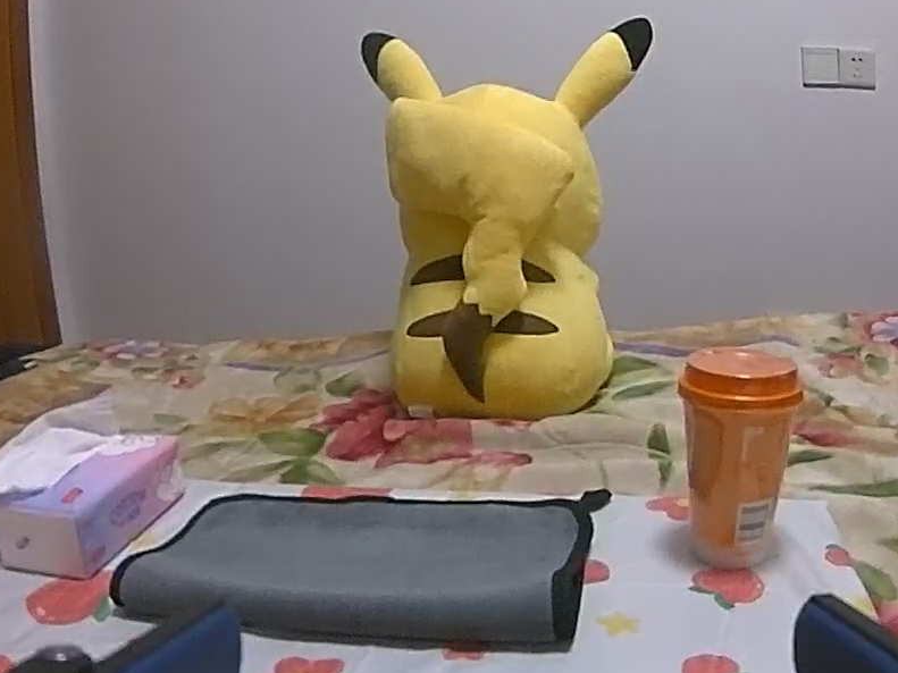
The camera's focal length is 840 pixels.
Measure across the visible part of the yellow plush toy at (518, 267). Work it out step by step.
Real size ≈ 35.5 cm
Opposite edges: (509, 87), (526, 418)
Size in pixels = √((526 - 509)² + (418 - 87)²) = 331 px
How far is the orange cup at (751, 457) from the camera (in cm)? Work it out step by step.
Real size ≈ 6.4 cm
Opposite edges: (688, 457), (787, 457)
Size in pixels = 787 - 688 = 99 px
Distance from the camera = focal length · real size / size in pixels = 840 · 6.4 / 99 = 54.3 cm
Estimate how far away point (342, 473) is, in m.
0.774
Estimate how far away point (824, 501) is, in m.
0.648
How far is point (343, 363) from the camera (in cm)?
110.3
